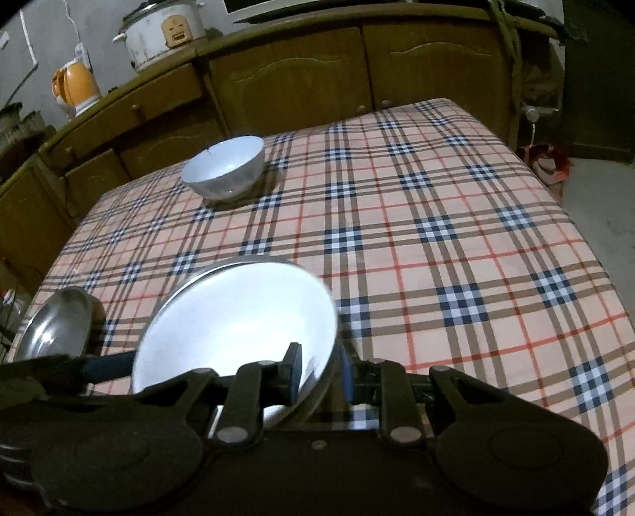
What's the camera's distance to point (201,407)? That's 70mm.
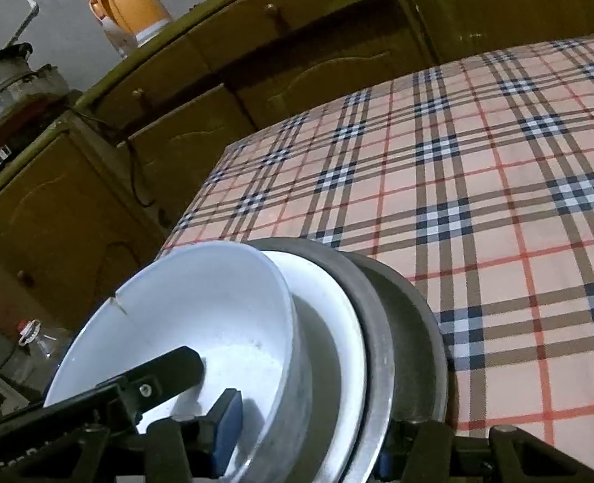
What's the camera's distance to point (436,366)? That's 157mm.
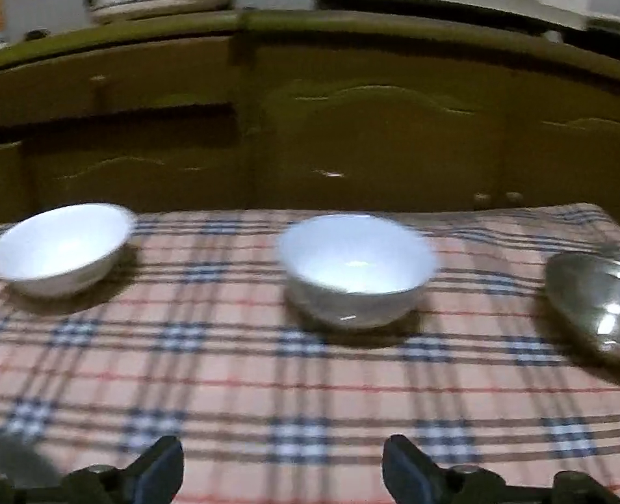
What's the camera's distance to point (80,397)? That's 308mm.
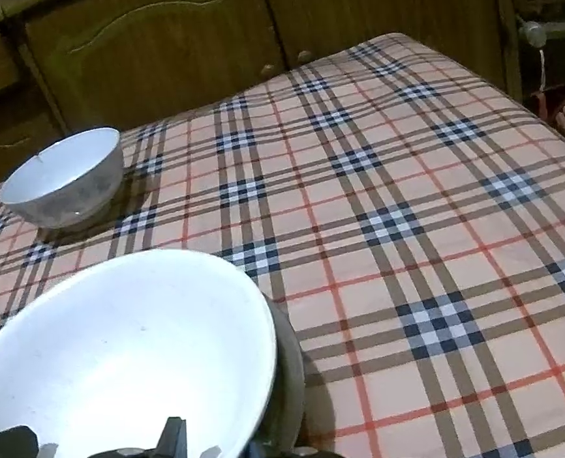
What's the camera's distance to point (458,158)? That's 366mm.
